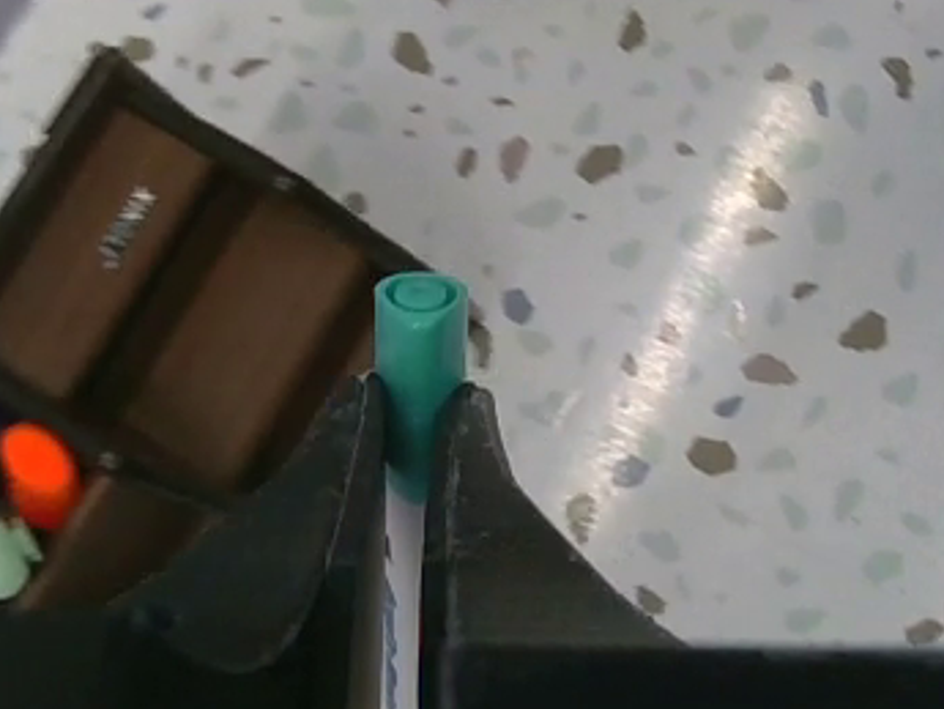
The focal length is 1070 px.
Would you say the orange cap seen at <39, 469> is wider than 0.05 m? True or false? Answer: False
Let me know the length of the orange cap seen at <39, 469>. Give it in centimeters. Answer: around 3.4 cm
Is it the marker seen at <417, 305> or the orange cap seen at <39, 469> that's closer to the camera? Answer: I'd say the marker.
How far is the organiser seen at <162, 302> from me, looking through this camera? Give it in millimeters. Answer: Depth: 371 mm.
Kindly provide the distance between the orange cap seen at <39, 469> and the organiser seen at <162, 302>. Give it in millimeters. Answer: About 73 mm.
